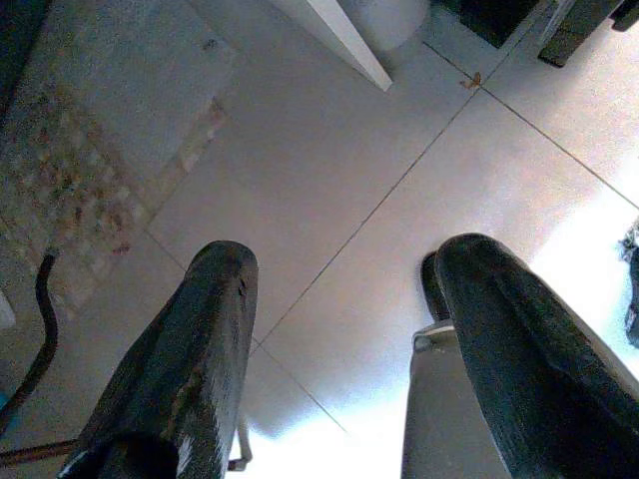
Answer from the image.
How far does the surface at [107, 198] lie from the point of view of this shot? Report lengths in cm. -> Approximately 83.3 cm
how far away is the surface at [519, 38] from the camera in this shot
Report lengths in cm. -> Approximately 55.9 cm
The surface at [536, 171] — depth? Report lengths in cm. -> Approximately 57.4 cm
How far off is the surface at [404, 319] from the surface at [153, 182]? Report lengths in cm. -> Approximately 53.7 cm
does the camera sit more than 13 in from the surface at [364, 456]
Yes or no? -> Yes
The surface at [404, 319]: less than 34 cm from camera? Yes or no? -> No
